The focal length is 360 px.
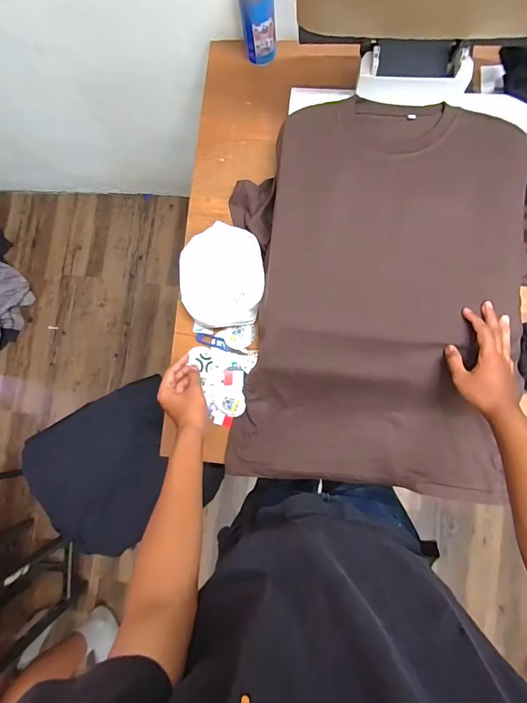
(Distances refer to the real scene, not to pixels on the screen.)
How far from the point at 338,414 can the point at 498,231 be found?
40.9 cm

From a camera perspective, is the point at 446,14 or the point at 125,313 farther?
the point at 125,313

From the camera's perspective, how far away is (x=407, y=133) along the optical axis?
616 millimetres

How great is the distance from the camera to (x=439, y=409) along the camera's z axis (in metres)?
0.64

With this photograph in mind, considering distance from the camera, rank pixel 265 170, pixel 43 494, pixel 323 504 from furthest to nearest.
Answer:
1. pixel 43 494
2. pixel 265 170
3. pixel 323 504

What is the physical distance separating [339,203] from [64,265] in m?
1.45

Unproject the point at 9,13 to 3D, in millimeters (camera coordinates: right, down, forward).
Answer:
(-926, -1231, 1308)

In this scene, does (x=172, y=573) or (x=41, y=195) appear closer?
(x=172, y=573)

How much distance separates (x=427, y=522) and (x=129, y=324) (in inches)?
57.55

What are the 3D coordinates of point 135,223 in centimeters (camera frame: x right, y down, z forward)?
(-57.6, -57.8, 162.2)

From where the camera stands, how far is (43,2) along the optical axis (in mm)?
1340

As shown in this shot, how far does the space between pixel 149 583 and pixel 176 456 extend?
0.17 meters

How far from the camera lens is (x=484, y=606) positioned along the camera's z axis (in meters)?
1.34

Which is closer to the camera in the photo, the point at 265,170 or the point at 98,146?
the point at 265,170

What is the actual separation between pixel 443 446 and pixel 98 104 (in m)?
1.94

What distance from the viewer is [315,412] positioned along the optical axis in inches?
26.97

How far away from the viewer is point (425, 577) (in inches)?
15.23

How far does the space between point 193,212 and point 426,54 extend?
513 millimetres

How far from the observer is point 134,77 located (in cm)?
162.4

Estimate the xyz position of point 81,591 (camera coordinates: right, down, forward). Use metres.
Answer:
(-0.744, 0.986, 1.472)

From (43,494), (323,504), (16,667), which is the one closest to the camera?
(323,504)

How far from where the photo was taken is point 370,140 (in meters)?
0.62

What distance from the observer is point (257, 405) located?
68.0 centimetres
